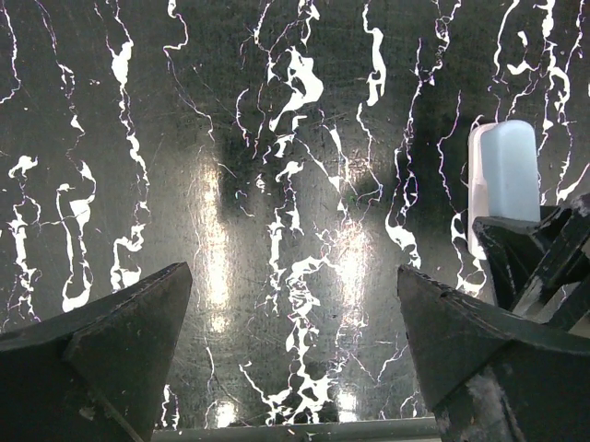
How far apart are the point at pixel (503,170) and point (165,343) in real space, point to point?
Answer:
23.5 centimetres.
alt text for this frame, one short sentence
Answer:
A pale blue and white object lies on a black, white-veined surface beside dark gripper parts.
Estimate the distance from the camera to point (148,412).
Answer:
10.8 centimetres.
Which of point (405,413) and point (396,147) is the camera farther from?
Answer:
Point (405,413).
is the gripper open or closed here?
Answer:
open
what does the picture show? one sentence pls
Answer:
A view down onto a glossy black marble-patterned surface with light reflections, dark gripper fingers at the bottom, and a light blue and white object at the right, partly hidden by a black part.
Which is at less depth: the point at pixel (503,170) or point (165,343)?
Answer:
Point (165,343).
